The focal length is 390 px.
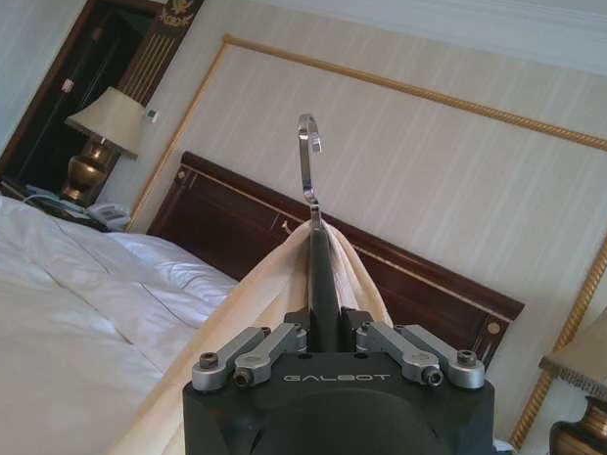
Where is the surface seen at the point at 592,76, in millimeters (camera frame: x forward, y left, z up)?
(1729, -1303, 680)

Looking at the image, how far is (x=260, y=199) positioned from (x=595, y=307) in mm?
1581

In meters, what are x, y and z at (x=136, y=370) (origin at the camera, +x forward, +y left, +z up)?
(0.786, 0.343, -0.294)

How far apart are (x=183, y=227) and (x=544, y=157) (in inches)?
74.09

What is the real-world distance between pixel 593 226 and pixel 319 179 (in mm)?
1251

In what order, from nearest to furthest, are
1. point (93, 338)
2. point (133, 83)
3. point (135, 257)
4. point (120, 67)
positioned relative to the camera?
1. point (93, 338)
2. point (135, 257)
3. point (133, 83)
4. point (120, 67)

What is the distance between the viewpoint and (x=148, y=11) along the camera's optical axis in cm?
286.7

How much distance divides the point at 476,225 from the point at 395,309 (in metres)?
0.53

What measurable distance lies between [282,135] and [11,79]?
2339mm

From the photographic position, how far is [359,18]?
7.245ft

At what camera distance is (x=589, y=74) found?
68.29 inches

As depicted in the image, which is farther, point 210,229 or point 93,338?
point 210,229

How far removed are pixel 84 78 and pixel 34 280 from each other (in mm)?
2912

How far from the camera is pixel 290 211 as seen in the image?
2014 mm

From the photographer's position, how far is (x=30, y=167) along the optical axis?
316.9cm

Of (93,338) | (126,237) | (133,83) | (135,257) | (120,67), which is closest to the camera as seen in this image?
(93,338)

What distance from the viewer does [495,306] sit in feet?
5.21

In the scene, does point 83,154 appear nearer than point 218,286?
No

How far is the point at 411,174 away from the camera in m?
1.90

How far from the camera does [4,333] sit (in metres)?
0.69

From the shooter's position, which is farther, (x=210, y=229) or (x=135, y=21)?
(x=135, y=21)

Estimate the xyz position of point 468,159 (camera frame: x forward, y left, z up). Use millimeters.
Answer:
(1828, -783, 320)

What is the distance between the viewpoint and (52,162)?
325.5 cm
